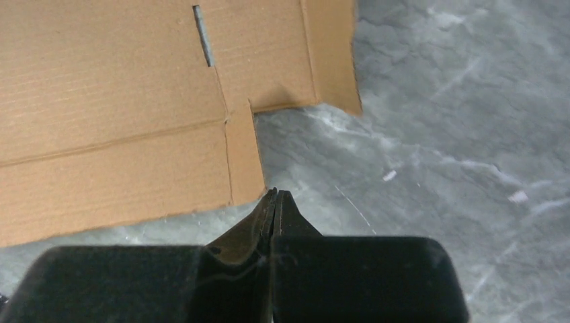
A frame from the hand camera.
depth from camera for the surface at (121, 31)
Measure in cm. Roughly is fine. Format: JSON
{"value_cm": 15}
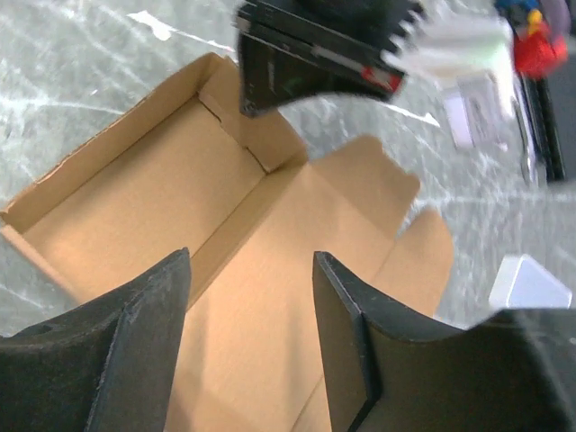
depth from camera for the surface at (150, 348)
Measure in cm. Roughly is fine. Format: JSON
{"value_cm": 10}
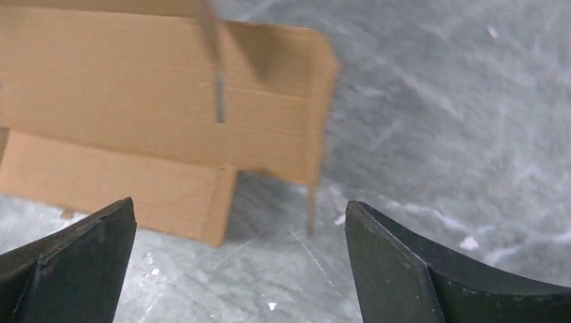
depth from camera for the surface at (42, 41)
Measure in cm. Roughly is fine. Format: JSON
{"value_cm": 24}
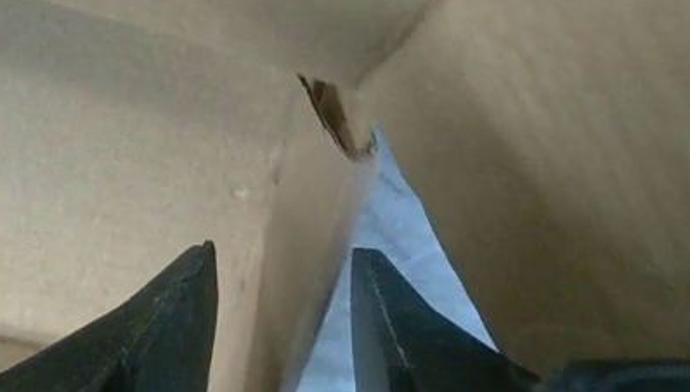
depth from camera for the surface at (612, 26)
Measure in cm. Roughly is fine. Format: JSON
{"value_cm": 7}
